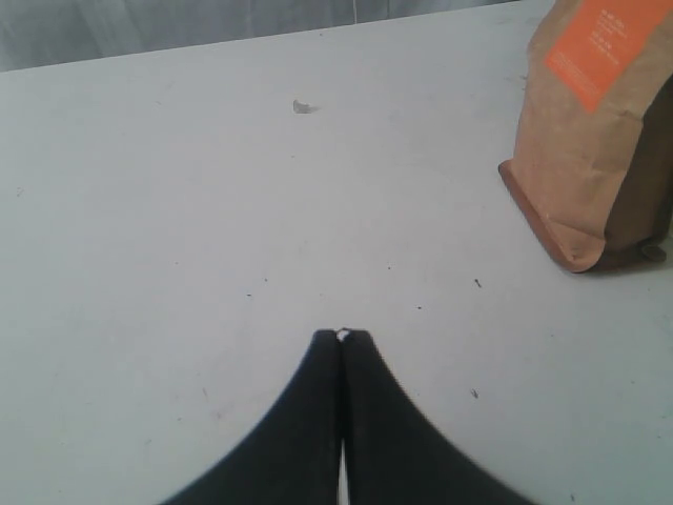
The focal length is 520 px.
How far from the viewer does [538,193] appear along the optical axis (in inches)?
13.29

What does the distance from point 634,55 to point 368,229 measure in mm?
187

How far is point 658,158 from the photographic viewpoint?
264 millimetres

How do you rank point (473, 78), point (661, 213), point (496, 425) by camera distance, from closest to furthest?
point (496, 425) → point (661, 213) → point (473, 78)

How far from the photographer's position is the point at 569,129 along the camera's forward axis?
0.295 meters

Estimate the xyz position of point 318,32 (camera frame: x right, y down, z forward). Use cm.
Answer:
(-2.2, -25.6, 67.5)

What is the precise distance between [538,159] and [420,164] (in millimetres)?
110

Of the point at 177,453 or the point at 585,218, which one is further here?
the point at 585,218

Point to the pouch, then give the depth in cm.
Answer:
[594,137], 27.4 cm

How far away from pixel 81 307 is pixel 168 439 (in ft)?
0.408

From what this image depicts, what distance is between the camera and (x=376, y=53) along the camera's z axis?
605 millimetres

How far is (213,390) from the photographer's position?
0.927ft

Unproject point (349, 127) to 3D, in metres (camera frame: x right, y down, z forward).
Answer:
(0.013, -0.094, 0.481)

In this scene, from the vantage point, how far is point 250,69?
0.606 meters

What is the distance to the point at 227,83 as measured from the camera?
22.88 inches

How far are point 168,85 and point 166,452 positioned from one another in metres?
0.445

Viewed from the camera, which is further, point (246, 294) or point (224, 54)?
point (224, 54)

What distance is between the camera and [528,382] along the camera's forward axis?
0.875ft
